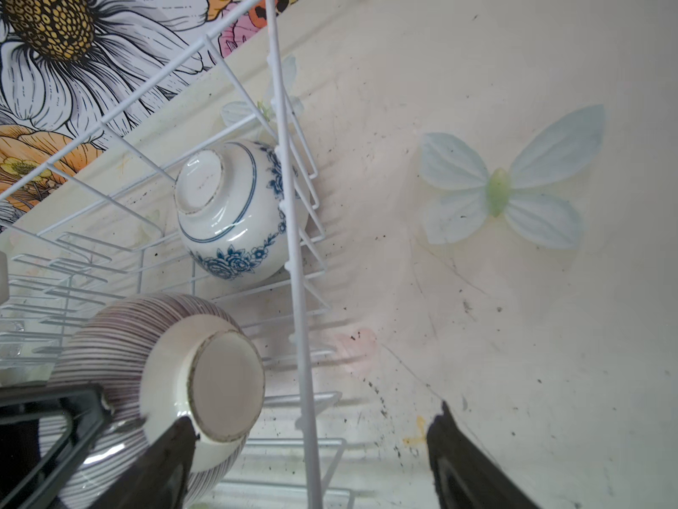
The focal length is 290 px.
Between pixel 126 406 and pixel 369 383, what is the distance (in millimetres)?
143

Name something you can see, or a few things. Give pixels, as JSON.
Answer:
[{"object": "white wire dish rack", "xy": [295, 264]}]

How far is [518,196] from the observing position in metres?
0.196

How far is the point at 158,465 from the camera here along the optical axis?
0.210 feet

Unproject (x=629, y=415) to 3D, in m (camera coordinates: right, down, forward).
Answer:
(0.141, 0.074, 0.151)

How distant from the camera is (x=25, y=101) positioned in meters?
0.358

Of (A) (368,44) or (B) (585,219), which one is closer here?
(B) (585,219)

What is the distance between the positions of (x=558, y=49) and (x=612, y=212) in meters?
0.111

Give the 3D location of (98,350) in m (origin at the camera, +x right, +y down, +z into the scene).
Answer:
(-0.107, 0.040, 0.114)

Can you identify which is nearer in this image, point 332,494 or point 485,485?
point 485,485

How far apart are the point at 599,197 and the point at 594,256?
0.108 feet

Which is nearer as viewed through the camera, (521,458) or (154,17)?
(521,458)

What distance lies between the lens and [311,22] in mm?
316

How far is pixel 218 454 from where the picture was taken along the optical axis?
0.384ft

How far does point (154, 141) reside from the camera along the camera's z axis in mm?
379

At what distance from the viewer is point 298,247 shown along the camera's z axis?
0.108 metres

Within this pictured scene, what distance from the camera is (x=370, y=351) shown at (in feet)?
0.661

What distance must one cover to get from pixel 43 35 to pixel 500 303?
527 mm
